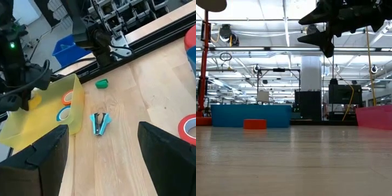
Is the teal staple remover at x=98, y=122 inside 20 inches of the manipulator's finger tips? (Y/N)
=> Y
